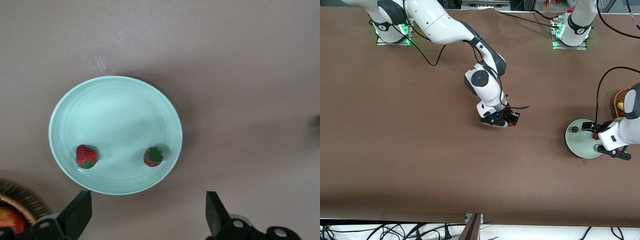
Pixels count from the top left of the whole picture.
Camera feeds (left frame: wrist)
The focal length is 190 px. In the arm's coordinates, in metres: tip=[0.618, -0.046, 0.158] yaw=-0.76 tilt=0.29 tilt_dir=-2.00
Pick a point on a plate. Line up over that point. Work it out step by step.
Plate: pixel (116, 90)
Spot straight below the gripper: (145, 126)
Offset right in the image ≈ -0.041 m
Offset up in the image ≈ 0.060 m
Image right, in the arm's axes = (cos(yaw), sin(yaw)) = (cos(-0.76), sin(-0.76)) = (0.725, -0.689)
Image up, in the arm's axes = (-sin(yaw), cos(yaw)) = (0.689, 0.725)
Move = offset right * image right + offset up * image up = -0.041 * (0.725, -0.689) + 0.060 * (0.689, 0.725) = (0.012, 0.072) m
Goal = tip + move = (0.618, -0.046) + (0.012, 0.072) = (0.630, 0.026) m
Length of the move = sqrt(0.012^2 + 0.072^2) = 0.073 m
Already lined up (within 0.02 m)? 0.073 >= 0.02, so no
